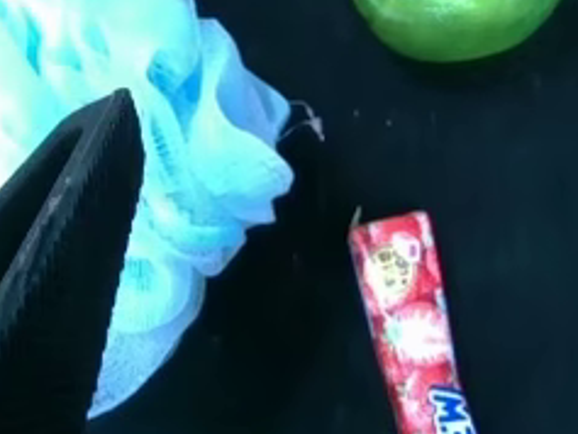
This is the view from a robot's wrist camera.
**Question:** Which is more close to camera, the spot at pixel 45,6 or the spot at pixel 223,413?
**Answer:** the spot at pixel 45,6

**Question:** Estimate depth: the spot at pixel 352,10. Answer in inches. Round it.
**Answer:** about 13 inches

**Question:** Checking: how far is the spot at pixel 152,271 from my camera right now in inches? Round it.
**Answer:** about 8 inches

